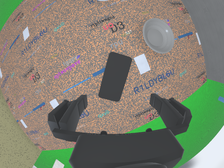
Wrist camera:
(1) Need depth of point (181, 85) from the camera.
(a) 50.6 cm (b) 31.1 cm
Solution: (b) 31.1 cm
(2) Need depth of the phone at (114, 76) from the camera.
(a) 28.6 cm (b) 61.1 cm
Solution: (a) 28.6 cm
(3) Need depth of the bowl at (158, 35) from the camera.
(a) 12.0 cm (b) 17.7 cm (c) 26.1 cm
Solution: (c) 26.1 cm
(4) Need depth of point (8, 84) from the camera.
(a) 9.4 cm (b) 16.3 cm (c) 28.1 cm
Solution: (c) 28.1 cm
(5) Need depth of point (203, 102) from the camera.
(a) 164.9 cm (b) 246.6 cm (c) 110.3 cm (d) 368.8 cm
Solution: (c) 110.3 cm
(6) Need depth of point (50, 149) from the camera.
(a) 38.9 cm (b) 27.8 cm
Solution: (a) 38.9 cm
(7) point (184, 103) further from lens than point (147, 72)
(a) Yes (b) No
Solution: (a) Yes
